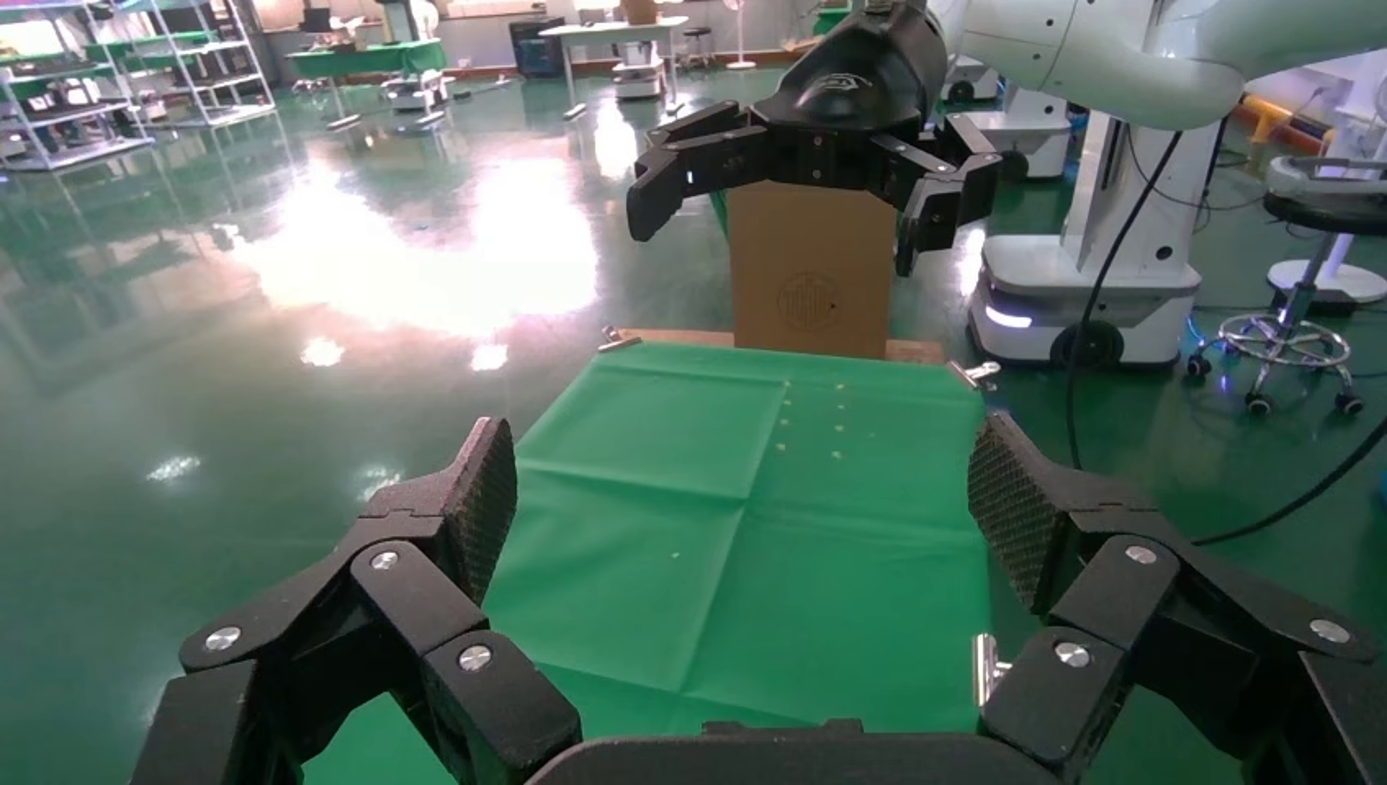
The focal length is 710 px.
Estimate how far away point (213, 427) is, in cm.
216.7
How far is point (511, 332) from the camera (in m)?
2.641
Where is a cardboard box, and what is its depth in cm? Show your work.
Location: (812, 236)
Endpoints: (731, 263), (892, 275)
Apparent size = sqrt((892 - 731)**2 + (275 - 263)**2) = 161 px
Physical size ~ 36.0 cm
Depth = focal length * physical size / apparent size = 710 * 36.0 / 161 = 158.8 cm
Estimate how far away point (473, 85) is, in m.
6.190
